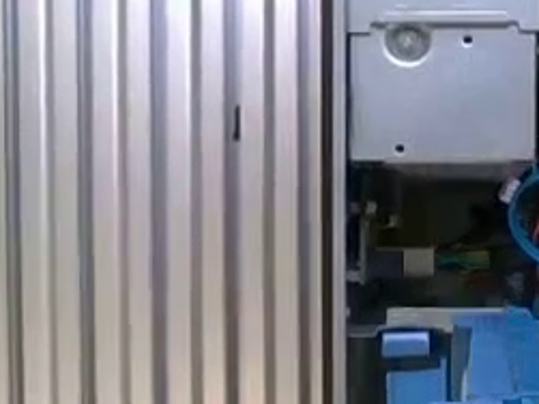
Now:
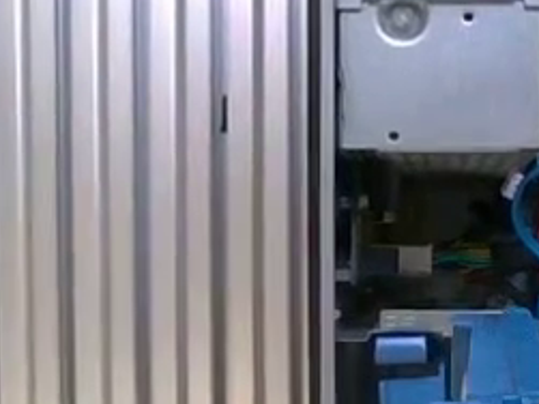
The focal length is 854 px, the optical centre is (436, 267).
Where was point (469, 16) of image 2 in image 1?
[468, 39]
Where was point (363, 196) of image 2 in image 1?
[372, 202]
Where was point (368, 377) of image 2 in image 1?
[375, 371]
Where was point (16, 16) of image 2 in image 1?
[40, 30]
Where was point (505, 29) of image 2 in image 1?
[501, 50]
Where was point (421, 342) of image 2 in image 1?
[425, 337]
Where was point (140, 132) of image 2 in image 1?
[158, 140]
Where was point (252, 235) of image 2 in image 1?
[263, 238]
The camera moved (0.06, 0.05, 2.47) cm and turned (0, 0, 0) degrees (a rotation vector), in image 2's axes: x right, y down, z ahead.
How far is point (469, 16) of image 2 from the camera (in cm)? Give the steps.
Same point in image 1: (468, 39)
Lens distortion: small
With the camera's turn undone = (468, 39) rotated by (0, 0, 0) degrees = (468, 39)
Disparity in y = 39 − 16 = 23 px
Pixels from centre = 39 − 267 = -228 px
Depth = (focal length × move down − pixels from centre × move ahead) ÷ disparity = (854 × 0.05 − (-228) × 2.47) ÷ 23 = (42.7 − (-563.16)) ÷ 23 = 605.86 ÷ 23 = 26.3 cm
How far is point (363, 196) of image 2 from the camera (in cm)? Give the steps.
Same point in image 1: (372, 202)
Lens distortion: small
With the camera's turn undone = (372, 202) rotated by (0, 0, 0) degrees = (372, 202)
Disparity in x = 372 − 363 = 9 px, too small to triangulate
Estimated depth ≈ 29.0 cm
